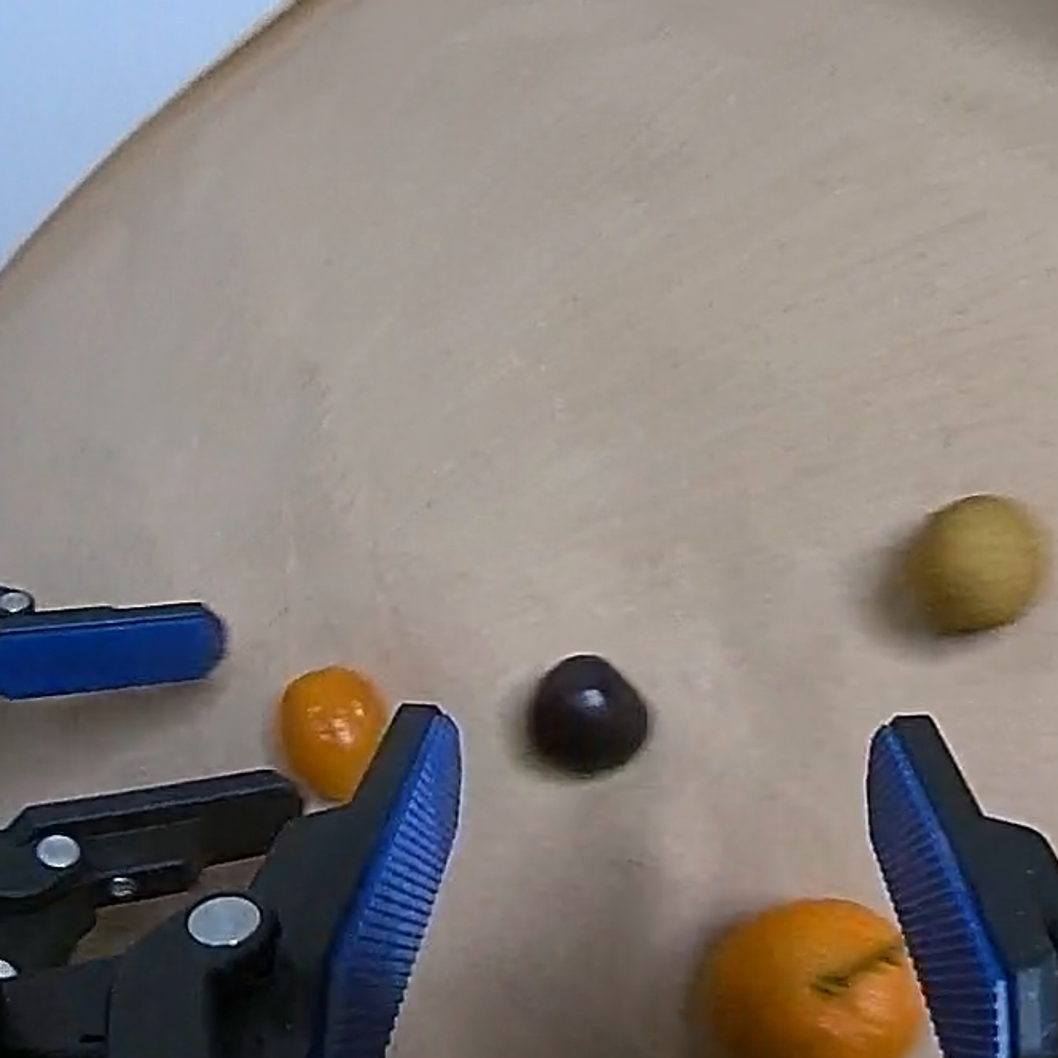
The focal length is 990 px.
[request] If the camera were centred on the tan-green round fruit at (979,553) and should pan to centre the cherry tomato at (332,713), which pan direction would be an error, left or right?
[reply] right
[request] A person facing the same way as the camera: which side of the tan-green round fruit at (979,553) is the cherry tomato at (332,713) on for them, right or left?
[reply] left
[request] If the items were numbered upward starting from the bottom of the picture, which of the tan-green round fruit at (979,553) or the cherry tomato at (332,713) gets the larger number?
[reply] the tan-green round fruit
